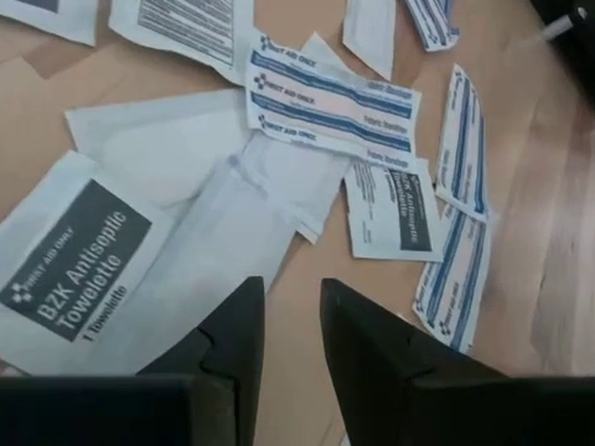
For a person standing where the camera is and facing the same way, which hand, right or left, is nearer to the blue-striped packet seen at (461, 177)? right
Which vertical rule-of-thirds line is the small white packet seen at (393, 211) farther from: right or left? left
